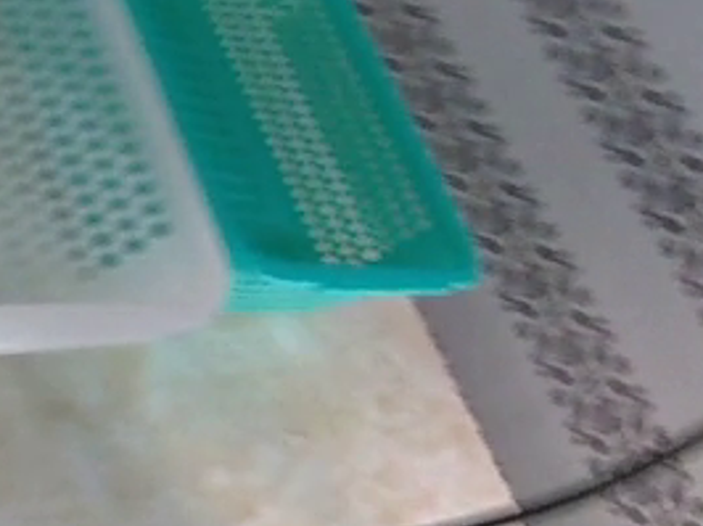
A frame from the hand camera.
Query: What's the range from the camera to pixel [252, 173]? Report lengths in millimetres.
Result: 710 millimetres
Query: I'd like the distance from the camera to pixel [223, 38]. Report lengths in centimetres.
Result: 75.3 centimetres
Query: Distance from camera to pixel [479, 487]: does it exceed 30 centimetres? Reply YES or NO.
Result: YES
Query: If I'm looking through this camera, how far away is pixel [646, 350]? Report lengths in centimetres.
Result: 79.3 centimetres
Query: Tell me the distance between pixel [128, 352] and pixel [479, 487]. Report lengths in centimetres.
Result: 31.7 centimetres
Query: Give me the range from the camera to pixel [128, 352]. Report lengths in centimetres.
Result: 53.0 centimetres
